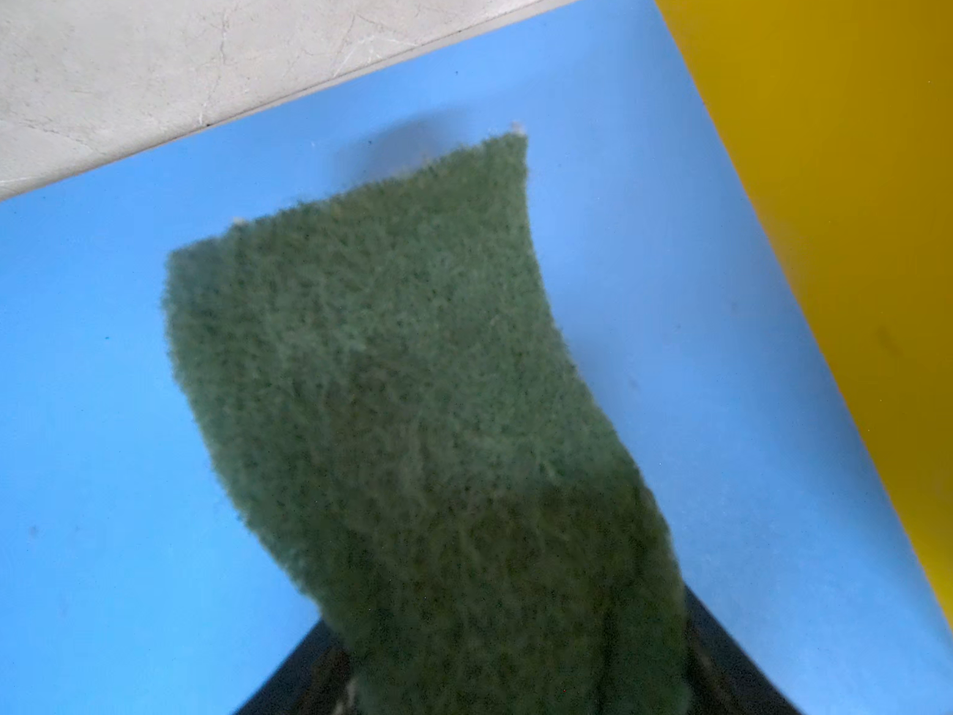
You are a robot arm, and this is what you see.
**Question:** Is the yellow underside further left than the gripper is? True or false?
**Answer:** False.

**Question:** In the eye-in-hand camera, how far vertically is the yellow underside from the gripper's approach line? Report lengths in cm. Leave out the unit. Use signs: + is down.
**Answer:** -9

